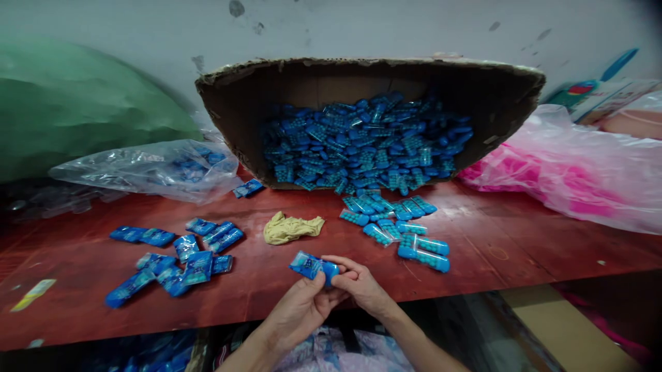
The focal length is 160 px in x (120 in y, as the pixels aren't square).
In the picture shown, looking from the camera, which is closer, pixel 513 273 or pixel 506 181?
pixel 513 273

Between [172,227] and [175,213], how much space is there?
0.167ft

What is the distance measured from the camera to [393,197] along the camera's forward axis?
472 millimetres

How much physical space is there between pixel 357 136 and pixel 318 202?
28.5 cm

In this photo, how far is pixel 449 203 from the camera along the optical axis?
1.510ft

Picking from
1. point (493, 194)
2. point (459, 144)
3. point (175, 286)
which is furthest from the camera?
point (493, 194)

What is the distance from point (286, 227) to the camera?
1.218ft

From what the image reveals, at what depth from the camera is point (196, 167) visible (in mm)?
506

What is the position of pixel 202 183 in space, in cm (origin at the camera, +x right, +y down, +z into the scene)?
(-37.1, -0.9, 48.5)

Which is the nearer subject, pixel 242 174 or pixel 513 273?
pixel 513 273

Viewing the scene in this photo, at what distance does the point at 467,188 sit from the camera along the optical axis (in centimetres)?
50.2

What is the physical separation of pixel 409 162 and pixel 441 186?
0.159 metres

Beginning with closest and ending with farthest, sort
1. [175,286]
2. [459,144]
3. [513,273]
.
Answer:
[175,286], [513,273], [459,144]

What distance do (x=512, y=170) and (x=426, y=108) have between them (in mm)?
330

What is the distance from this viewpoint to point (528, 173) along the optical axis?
44.2 centimetres

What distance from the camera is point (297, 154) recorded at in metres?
0.522

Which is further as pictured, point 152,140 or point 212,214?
point 152,140

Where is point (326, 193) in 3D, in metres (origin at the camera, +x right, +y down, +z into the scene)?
(0.003, 0.032, 0.486)

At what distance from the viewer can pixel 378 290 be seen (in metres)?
0.244

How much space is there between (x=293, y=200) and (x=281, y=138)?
25.7 cm

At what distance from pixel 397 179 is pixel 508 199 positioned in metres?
0.342

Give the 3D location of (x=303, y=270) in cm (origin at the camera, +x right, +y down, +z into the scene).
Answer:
(-3.5, 17.7, 25.2)

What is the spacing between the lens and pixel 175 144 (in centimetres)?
35.6
